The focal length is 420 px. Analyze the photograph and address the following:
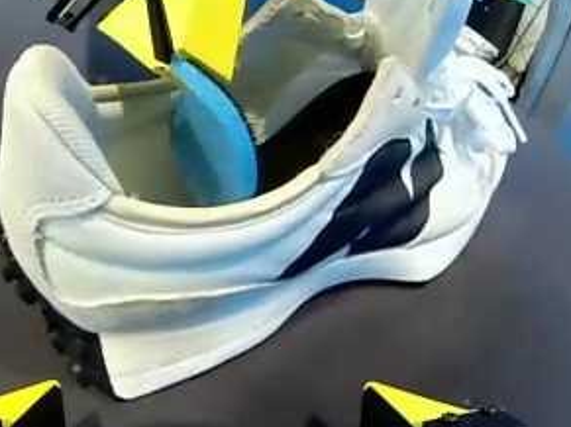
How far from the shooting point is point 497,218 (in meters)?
0.257

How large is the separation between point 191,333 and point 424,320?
0.117 m

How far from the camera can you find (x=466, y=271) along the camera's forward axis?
8.70 inches

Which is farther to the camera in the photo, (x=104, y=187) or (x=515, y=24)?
(x=515, y=24)

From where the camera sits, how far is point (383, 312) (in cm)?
19.5

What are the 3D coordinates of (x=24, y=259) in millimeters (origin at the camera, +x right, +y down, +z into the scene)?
(-73, 13, 100)

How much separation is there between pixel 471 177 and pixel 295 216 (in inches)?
5.05

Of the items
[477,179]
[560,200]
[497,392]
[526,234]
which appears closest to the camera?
[497,392]

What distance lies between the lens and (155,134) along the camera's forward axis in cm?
14.1

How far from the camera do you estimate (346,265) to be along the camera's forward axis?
17.8 centimetres

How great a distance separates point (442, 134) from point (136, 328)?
0.512ft

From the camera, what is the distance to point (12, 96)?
7.9cm

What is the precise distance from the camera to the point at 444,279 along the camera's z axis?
21.5 centimetres

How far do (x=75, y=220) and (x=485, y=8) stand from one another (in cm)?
263.9

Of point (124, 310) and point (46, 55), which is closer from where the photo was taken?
point (46, 55)

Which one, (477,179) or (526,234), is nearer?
(477,179)

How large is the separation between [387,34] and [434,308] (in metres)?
0.133

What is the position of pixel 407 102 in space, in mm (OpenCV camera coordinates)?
(41, -36, 130)

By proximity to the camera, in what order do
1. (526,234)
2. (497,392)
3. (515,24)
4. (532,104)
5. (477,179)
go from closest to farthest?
(497,392) → (477,179) → (526,234) → (532,104) → (515,24)

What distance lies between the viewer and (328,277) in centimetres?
17.8

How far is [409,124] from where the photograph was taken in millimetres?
143

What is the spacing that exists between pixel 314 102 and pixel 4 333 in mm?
179

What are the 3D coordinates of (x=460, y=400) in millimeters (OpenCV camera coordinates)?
(85, 85, 169)
